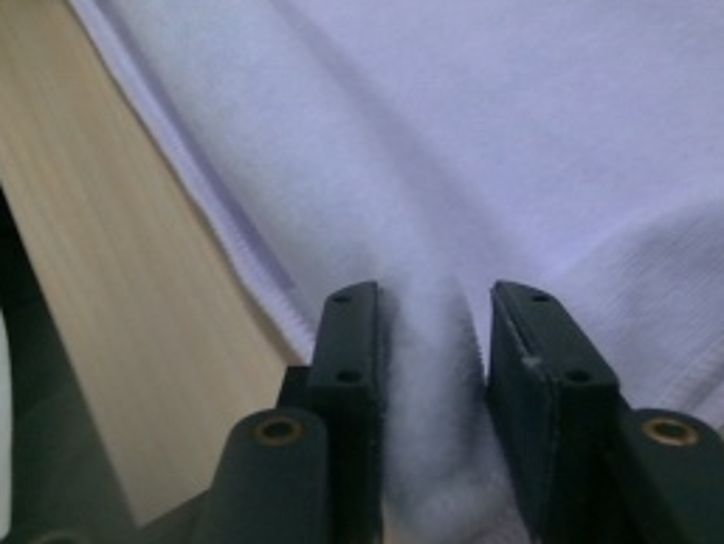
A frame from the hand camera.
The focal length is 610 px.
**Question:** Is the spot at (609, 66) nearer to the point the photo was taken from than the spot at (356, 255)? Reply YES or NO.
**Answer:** NO.

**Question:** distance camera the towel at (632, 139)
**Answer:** 6.7 inches.

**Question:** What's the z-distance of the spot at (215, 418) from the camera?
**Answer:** 6.4 inches.

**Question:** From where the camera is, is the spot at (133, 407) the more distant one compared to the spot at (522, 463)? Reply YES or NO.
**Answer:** YES.

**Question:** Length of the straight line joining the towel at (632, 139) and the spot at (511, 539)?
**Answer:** 4.5 inches.

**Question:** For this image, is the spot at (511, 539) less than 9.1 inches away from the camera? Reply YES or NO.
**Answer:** YES.

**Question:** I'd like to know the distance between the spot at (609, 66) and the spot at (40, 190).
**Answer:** 7.9 inches.

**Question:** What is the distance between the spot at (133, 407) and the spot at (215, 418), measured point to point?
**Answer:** 1.0 inches.

